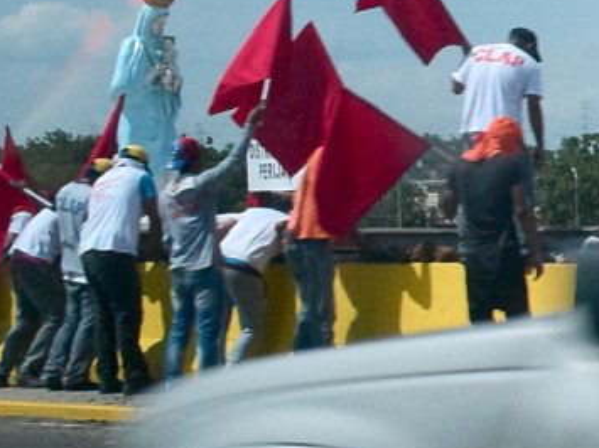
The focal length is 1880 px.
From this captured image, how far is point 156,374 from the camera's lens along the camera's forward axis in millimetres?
13950

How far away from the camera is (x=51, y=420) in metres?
13.1

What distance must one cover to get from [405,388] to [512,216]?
7411 mm

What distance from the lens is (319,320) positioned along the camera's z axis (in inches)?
498

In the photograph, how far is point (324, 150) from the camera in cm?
1327

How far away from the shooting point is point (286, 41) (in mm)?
13867

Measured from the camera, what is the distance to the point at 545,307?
12490 mm

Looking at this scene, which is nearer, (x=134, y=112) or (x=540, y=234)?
(x=540, y=234)

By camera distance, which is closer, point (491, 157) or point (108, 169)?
point (491, 157)

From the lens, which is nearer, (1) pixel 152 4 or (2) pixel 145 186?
(2) pixel 145 186

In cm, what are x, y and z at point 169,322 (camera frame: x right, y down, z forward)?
(-98, 74, 1415)

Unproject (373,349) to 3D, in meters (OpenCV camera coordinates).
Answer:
(0.17, 0.28, 4.23)

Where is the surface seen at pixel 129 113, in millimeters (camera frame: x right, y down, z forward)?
(-1538, -997, 16980)

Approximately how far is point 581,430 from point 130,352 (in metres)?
9.61

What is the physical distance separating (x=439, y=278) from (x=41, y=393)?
3176mm

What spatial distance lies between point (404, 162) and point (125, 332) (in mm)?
2332

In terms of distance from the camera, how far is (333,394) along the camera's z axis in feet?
13.6

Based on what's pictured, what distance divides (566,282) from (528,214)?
1005mm

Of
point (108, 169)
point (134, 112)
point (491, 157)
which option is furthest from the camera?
point (134, 112)

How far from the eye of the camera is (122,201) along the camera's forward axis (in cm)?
1310

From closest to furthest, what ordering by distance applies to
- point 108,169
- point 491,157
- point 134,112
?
point 491,157, point 108,169, point 134,112

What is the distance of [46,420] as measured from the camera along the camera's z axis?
13.1 meters

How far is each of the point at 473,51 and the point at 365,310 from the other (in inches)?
77.2
